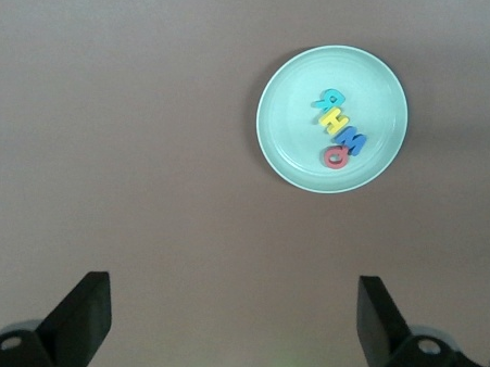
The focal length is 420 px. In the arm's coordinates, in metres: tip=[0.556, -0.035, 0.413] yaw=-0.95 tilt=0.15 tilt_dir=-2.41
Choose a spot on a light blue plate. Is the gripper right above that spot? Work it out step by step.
Light blue plate: pixel (293, 140)
Going straight down, the gripper lands at: (248, 110)
Gap right in the picture ≈ 0.061 m
Gap up in the picture ≈ -0.044 m
Picture right, in the arm's axes = (cos(yaw), sin(yaw)) = (cos(-0.95), sin(-0.95)) = (0.582, -0.813)
Picture up, in the arm's axes = (-sin(yaw), cos(yaw)) = (0.813, 0.582)
Move = gap right × picture right + gap up × picture up = 0.061 × (0.582, -0.813) + (-0.044) × (0.813, 0.582) = (0.000, -0.075) m
Target = tip + move = (0.556, -0.035) + (0.000, -0.075) = (0.556, -0.110) m
Length of the move = √(0.000² + (-0.075)²) = 0.075 m
Lined up (within 0.02 m)? 0.075 ≥ 0.02, so no
